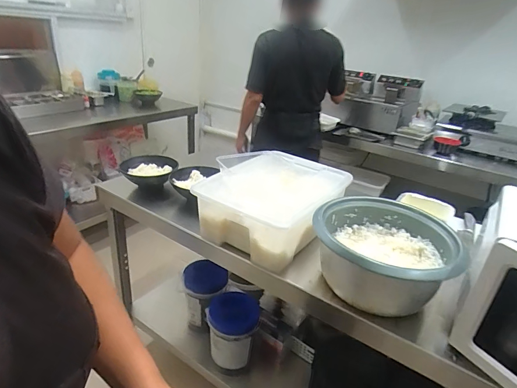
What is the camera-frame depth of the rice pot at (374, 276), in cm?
73.3
